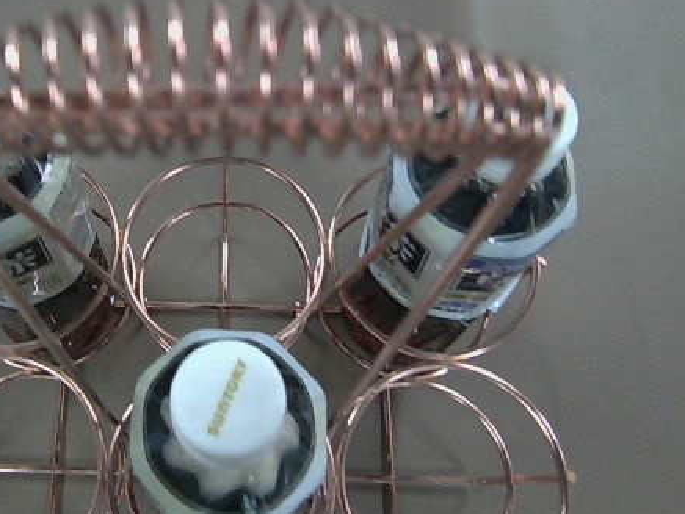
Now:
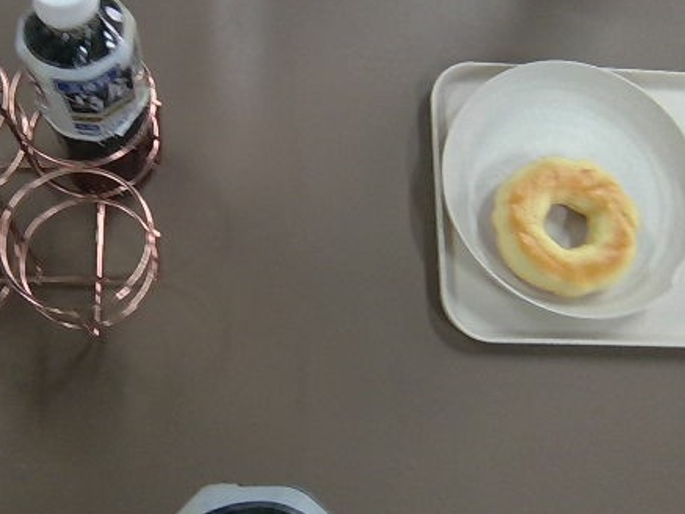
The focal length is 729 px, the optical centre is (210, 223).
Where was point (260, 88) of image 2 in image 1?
hidden
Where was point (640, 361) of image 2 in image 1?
out of view
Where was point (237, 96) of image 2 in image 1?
hidden
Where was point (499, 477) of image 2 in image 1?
out of view
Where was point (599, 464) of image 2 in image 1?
out of view
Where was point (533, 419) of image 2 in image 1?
out of view
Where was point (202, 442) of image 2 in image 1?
out of view
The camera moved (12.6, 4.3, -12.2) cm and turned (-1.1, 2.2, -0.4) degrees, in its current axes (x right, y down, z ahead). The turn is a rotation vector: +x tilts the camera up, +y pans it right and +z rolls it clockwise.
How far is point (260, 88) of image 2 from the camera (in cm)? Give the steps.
Match in image 1: hidden, so can't triangulate
Depth by eye ~ 57.5 cm
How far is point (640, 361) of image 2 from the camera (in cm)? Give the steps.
Match in image 1: out of view, so can't triangulate
Depth by eye ~ 52.8 cm
